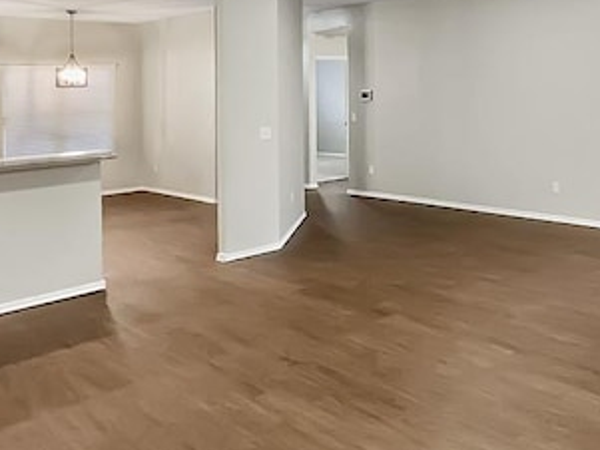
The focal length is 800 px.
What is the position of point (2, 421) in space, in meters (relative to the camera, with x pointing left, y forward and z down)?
(1.29, 3.69, 0.87)

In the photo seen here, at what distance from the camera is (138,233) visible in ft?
29.1

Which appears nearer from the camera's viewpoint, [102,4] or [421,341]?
[421,341]

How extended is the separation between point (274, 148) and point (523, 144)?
3255mm

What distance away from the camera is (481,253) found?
24.0 ft

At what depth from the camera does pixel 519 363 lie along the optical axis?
13.7 feet

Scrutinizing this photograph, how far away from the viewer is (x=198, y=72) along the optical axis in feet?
38.0

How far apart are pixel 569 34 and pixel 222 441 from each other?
6879 millimetres

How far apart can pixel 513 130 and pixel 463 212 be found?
123cm

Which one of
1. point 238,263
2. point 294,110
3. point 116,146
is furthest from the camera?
point 116,146

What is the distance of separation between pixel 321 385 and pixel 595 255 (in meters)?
4.07

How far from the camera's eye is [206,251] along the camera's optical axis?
307 inches

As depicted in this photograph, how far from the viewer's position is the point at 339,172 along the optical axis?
1529 centimetres

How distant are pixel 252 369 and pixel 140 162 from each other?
30.0 feet

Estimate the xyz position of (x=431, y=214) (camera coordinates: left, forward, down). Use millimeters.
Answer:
(-1639, 9844, -136)

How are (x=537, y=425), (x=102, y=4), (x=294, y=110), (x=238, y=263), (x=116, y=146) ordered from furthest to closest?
(x=116, y=146), (x=102, y=4), (x=294, y=110), (x=238, y=263), (x=537, y=425)

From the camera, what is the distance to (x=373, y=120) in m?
11.5

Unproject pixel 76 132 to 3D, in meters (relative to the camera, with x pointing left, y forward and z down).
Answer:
(3.18, 12.35, -1.31)

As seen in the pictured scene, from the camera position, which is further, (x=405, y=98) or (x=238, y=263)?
(x=405, y=98)

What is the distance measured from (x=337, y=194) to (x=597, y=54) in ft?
15.6

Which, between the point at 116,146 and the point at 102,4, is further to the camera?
the point at 116,146

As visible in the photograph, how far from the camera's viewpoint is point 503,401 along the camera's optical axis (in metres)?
3.65

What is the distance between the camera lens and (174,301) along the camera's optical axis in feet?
19.1
